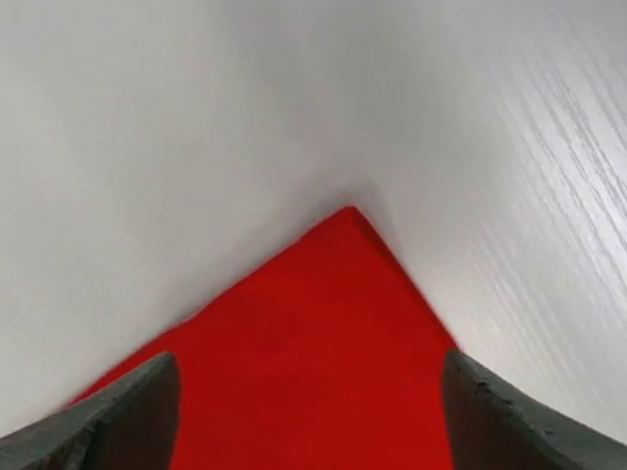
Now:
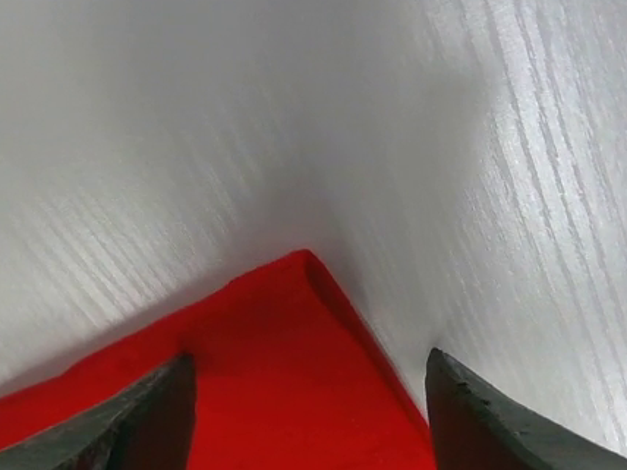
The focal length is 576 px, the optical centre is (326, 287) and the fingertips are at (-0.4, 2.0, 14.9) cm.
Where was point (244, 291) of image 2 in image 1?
[312, 242]
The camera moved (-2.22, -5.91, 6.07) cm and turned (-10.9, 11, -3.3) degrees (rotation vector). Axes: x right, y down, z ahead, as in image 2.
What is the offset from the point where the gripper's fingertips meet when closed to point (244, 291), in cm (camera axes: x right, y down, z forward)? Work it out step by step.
Match in image 1: (312, 242)
Lens distortion: small
With the camera's turn undone = (312, 242) rotated by (10.9, -11, 3.3) degrees = (203, 122)
Parallax in y = 122 - 291 = -169 px
Pixels from centre = 122 - 287 = -165 px
Depth = (focal length · move down - pixels from centre · move ahead) / parallax = (576 · (-5.91) - (-165) · 6.07) / (-169) = (-3404.16 - (-1001.55)) / (-169) = -2402.61 / (-169) = 14.2 cm
Right of the camera = (x - centre x) · depth / focal length = (244 - 326) · 14.2 / 576 = -2.0 cm
Down from the camera = (y - centre y) · depth / focal length = (291 - 287) · 14.2 / 576 = 0.1 cm
Offset = (right, down, depth) - fingertips = (-2.0, 0.1, 14.2) - (-0.4, 2.0, 14.9) = (-1.6, -1.9, -0.7) cm
Between the fingers? maybe
